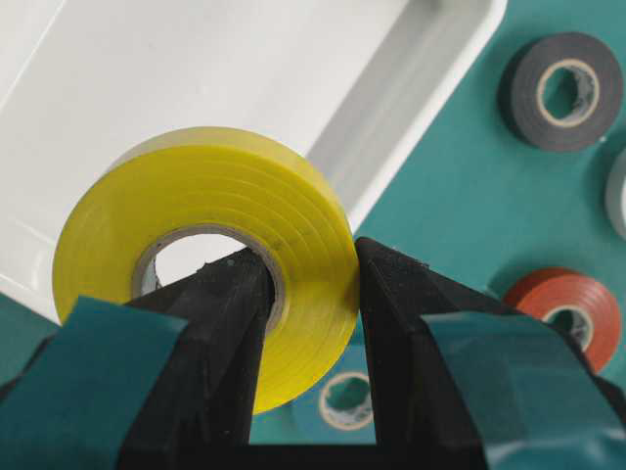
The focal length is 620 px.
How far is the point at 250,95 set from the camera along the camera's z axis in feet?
1.162

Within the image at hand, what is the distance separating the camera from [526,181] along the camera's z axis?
14.90 inches

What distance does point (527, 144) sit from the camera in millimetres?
368

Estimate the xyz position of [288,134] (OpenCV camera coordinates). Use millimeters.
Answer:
(-9, -56, 362)

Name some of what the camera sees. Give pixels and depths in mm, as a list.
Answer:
- yellow tape (226, 191): 137 mm

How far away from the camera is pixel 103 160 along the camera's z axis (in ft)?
1.154

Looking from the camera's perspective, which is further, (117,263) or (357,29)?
(357,29)

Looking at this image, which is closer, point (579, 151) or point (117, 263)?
point (117, 263)

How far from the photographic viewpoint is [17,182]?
348 millimetres

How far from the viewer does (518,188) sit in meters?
0.379

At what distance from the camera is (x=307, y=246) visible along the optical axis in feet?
0.472

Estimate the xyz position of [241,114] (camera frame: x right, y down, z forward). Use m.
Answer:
(-0.036, -0.067, 0.356)

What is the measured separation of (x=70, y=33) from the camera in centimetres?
33.5

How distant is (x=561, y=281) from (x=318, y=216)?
280 millimetres

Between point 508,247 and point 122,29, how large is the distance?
0.851 feet

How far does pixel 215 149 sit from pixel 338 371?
0.262 m

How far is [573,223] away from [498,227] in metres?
0.049
